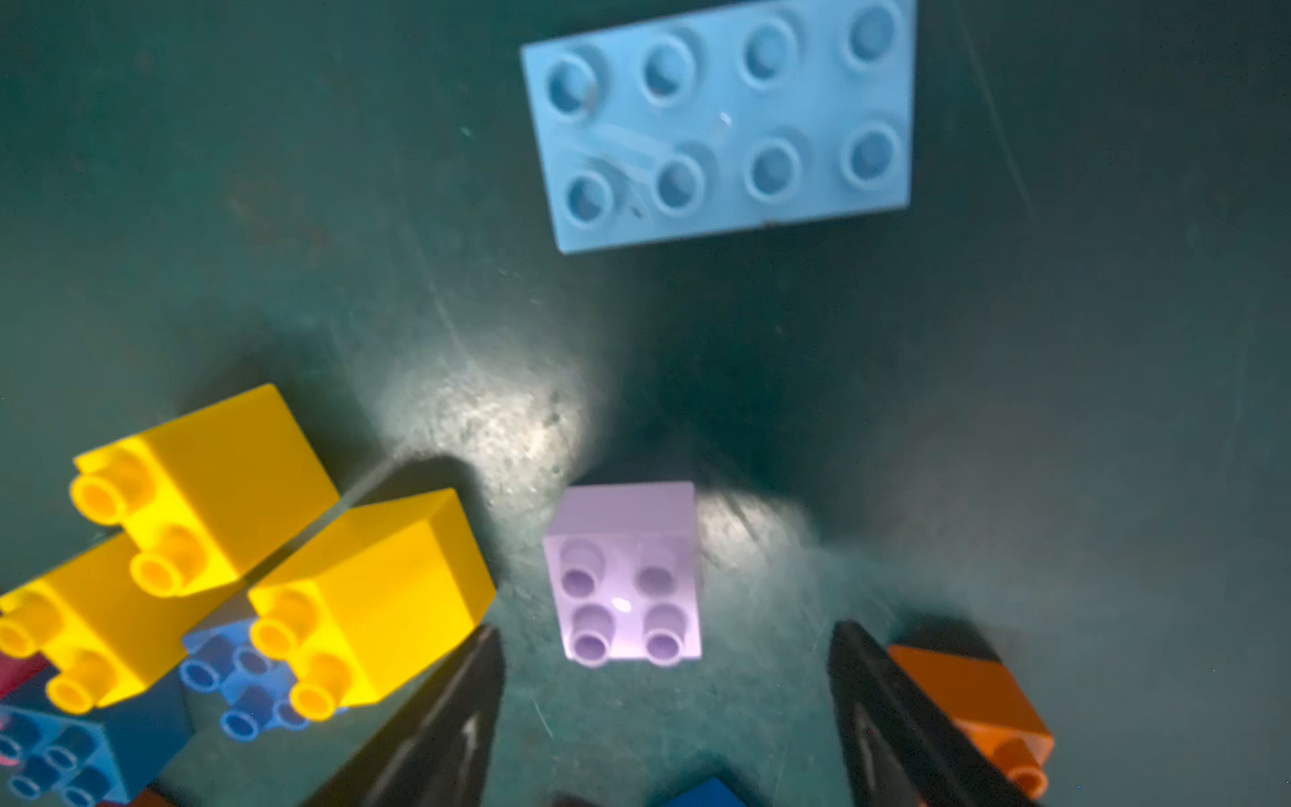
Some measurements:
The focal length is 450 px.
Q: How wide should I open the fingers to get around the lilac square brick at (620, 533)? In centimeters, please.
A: 2.9 cm.
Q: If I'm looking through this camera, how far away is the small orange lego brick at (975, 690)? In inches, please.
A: 4.2 in.
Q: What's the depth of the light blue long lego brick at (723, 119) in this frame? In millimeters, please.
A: 78 mm.
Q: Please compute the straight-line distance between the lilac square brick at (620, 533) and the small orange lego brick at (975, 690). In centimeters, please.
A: 9.4 cm.
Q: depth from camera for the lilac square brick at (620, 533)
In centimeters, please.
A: 8.8 cm.
